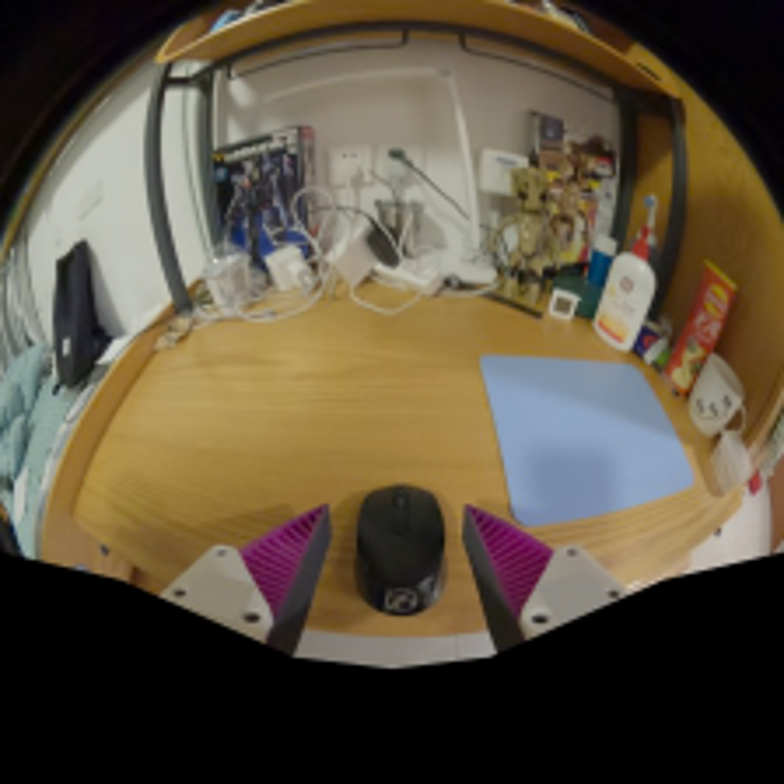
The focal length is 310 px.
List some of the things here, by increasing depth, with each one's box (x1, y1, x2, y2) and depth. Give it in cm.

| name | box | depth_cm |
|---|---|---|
| blue mouse pad | [480, 357, 693, 525] | 26.8 |
| white lotion bottle | [595, 228, 658, 350] | 32.0 |
| blue model kit box | [214, 126, 315, 270] | 42.0 |
| blue bottle | [588, 234, 616, 290] | 43.7 |
| gold mechanical model | [490, 168, 553, 304] | 45.2 |
| white power strip | [374, 259, 444, 294] | 46.5 |
| white power adapter | [266, 245, 315, 290] | 48.2 |

